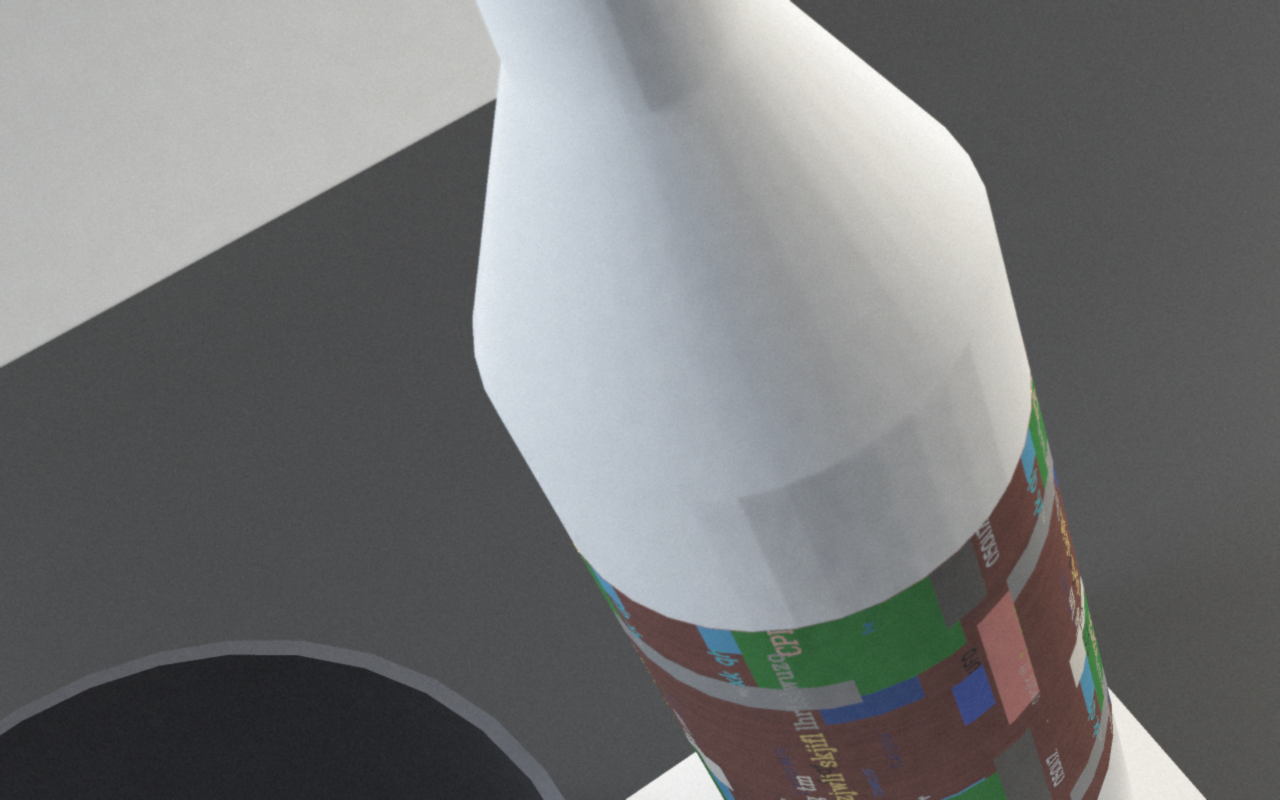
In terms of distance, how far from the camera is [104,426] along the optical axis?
0.59m

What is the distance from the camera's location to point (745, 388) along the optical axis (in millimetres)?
285

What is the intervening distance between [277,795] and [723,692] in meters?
0.15

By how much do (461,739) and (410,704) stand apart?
0.01 meters

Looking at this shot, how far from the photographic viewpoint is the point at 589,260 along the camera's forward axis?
27.9cm

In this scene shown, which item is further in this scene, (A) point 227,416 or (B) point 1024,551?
(A) point 227,416

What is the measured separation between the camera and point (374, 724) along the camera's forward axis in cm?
42.9

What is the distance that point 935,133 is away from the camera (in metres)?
0.31

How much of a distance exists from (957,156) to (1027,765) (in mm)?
119

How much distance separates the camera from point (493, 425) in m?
0.56

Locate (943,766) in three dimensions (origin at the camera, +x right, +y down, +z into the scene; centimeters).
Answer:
(4.9, 6.0, 36.2)

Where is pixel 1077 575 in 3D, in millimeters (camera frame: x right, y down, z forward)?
(74, 30, 378)

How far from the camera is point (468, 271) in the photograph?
58.9cm

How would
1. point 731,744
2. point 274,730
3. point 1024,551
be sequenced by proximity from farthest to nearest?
point 274,730 > point 731,744 > point 1024,551

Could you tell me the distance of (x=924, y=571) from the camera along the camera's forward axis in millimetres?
319

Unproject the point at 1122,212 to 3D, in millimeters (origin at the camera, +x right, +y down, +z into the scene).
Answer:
(117, -45, 540)

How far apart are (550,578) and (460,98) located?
1.52 m

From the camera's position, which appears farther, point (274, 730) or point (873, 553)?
point (274, 730)

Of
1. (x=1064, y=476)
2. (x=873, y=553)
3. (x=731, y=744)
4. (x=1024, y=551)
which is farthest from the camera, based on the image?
(x=1064, y=476)

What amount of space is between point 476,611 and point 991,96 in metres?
0.19

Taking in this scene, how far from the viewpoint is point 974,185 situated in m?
0.31

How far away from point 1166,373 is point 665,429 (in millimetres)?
250
